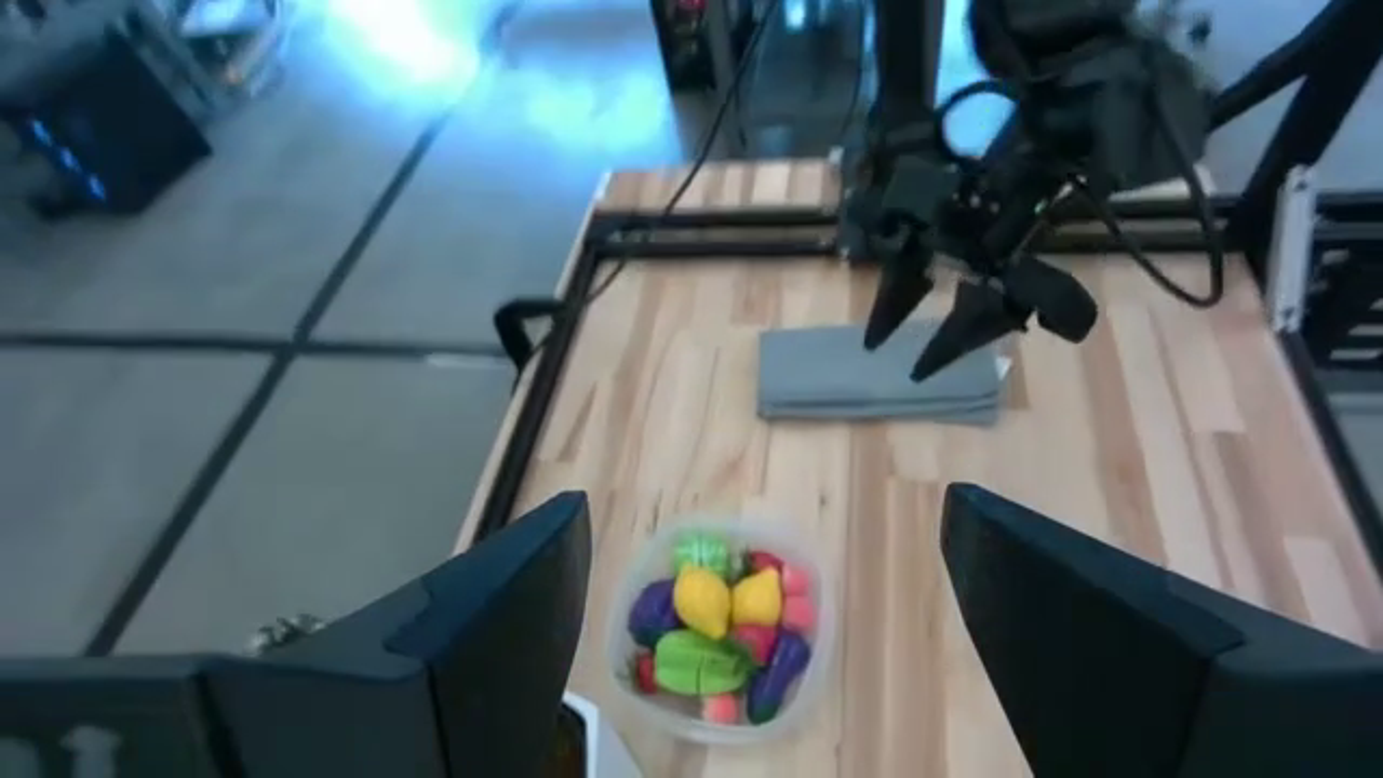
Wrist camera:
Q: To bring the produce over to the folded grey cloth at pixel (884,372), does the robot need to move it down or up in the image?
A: up
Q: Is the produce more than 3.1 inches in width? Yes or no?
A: no
